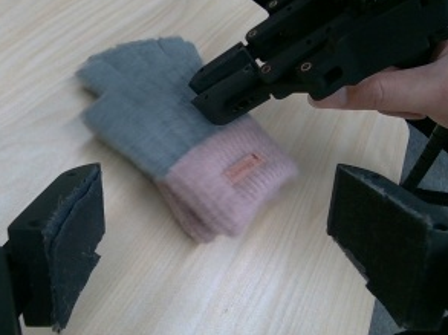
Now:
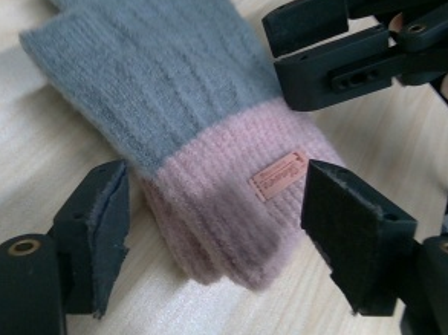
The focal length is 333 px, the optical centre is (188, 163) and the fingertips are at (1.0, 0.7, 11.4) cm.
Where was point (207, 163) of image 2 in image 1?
[194, 167]
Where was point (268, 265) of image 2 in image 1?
[237, 218]
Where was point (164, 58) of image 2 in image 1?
[160, 111]
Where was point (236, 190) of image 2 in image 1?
[213, 180]
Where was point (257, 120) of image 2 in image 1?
[225, 137]
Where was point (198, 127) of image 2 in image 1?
[187, 147]
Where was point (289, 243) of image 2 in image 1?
[250, 207]
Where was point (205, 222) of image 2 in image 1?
[196, 200]
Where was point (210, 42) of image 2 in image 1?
[190, 96]
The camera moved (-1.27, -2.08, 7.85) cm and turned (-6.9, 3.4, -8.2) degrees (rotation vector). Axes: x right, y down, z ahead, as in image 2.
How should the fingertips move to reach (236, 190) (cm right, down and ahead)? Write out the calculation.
Match in image 1: (213, 180)
Lens distortion: small
With the camera's turn undone = (213, 180) rotated by (6.9, -3.4, 8.2) degrees = (193, 142)
Shift in y = 142 - 190 = -48 px
Pixels from centre = 142 - 163 = -21 px
Depth = (focal length · move down - pixels from centre · move ahead) / shift = (333 · (-2.08) - (-21) · 7.85) / (-48) = (-692.64 - (-164.85)) / (-48) = -527.79 / (-48) = 11.0 cm
Right of the camera = (x - centre x) · depth / focal length = (236 - 188) · 11.0 / 333 = 1.6 cm
Down from the camera = (y - centre y) · depth / focal length = (190 - 163) · 11.0 / 333 = 0.9 cm
Offset = (right, down, depth) - fingertips = (1.6, 0.9, 11.0) - (1.0, 0.7, 11.4) = (0.6, 0.2, -0.4) cm
Would closing now pinch that exact spot? yes
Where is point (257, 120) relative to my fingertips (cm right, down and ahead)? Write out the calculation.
Match in image 1: (225, 137)
Lens distortion: small
With the camera's turn undone = (225, 137) rotated by (6.9, -3.4, 8.2) degrees = (212, 101)
Shift in x = 212 - 257 = -45 px
Pixels from centre = 212 - 188 = 24 px
Depth = (focal length · move right - pixels from centre · move ahead) / shift = (333 · (-1.27) - 24 · 7.85) / (-45) = (-422.91 - 188.4) / (-45) = -611.31 / (-45) = 13.6 cm
Right of the camera = (x - centre x) · depth / focal length = (257 - 188) · 13.6 / 333 = 2.8 cm
Down from the camera = (y - centre y) · depth / focal length = (120 - 163) · 13.6 / 333 = -1.8 cm
Offset = (right, down, depth) - fingertips = (2.8, -1.8, 13.6) - (1.0, 0.7, 11.4) = (1.8, -2.5, 2.2) cm
Would closing now pinch that exact spot? no
